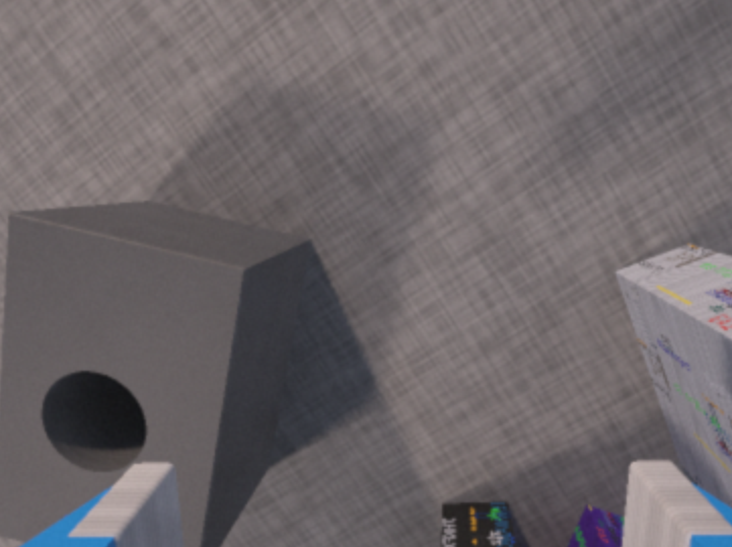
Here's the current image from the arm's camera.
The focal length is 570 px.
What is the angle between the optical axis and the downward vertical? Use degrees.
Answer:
approximately 13 degrees
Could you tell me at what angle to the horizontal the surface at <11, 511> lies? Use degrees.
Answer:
approximately 0 degrees
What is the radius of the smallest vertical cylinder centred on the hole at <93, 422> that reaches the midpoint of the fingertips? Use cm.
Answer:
approximately 9 cm
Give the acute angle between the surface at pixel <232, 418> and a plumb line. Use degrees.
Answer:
approximately 0 degrees
